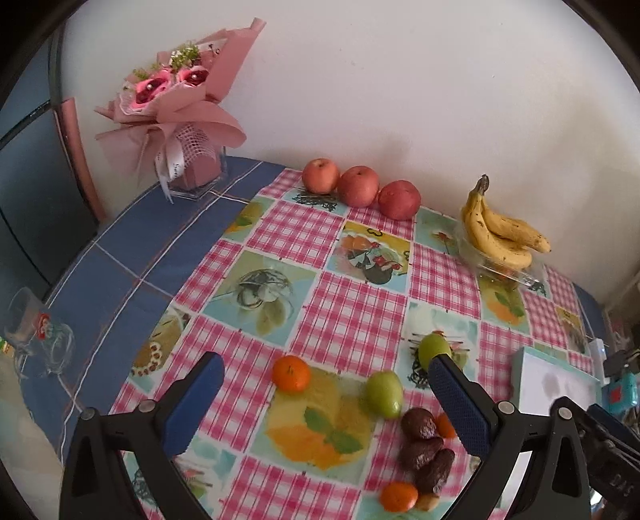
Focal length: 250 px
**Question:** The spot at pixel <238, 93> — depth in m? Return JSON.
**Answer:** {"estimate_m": 0.405}

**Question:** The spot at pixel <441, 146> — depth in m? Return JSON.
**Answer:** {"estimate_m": 0.378}

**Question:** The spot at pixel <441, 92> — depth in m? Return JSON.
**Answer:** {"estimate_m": 0.302}

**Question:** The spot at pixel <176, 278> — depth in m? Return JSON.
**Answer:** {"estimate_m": 0.305}

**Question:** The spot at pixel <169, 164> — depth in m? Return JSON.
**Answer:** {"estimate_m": 0.292}

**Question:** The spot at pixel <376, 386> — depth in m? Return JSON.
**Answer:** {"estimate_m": 0.222}

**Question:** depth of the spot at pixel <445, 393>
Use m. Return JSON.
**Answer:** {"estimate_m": 0.085}

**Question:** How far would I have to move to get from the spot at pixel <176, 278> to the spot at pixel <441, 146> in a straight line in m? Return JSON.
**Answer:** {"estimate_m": 0.507}

